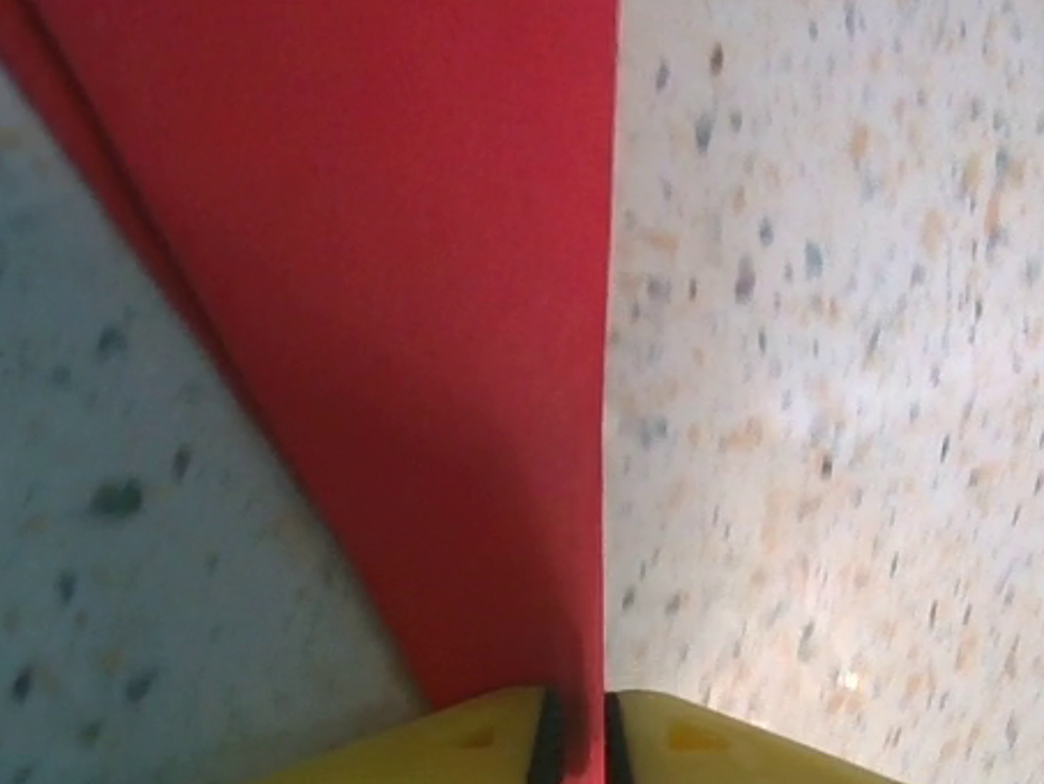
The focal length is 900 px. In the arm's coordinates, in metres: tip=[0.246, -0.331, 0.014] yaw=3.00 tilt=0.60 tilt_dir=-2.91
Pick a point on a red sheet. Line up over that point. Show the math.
Red sheet: pixel (342, 58)
Spot straight below the gripper: (568, 719)
Offset right in the image ≈ -0.020 m
Offset up in the image ≈ 0.065 m
Image right, in the arm's axes = (cos(yaw), sin(yaw)) = (cos(3.00), sin(3.00)) = (-0.990, 0.141)
Image up, in the arm's axes = (-sin(yaw), cos(yaw)) = (-0.141, -0.990)
Move = offset right × image right + offset up × image up = -0.020 × (-0.990, 0.141) + 0.065 × (-0.141, -0.990) = (0.011, -0.067) m
Target = tip + move = (0.246, -0.331) + (0.011, -0.067) = (0.257, -0.398) m
Length of the move = √(0.011² + (-0.067)²) = 0.068 m
Lined up before moving (within 0.02 m)? 0.068 ≥ 0.02, so no
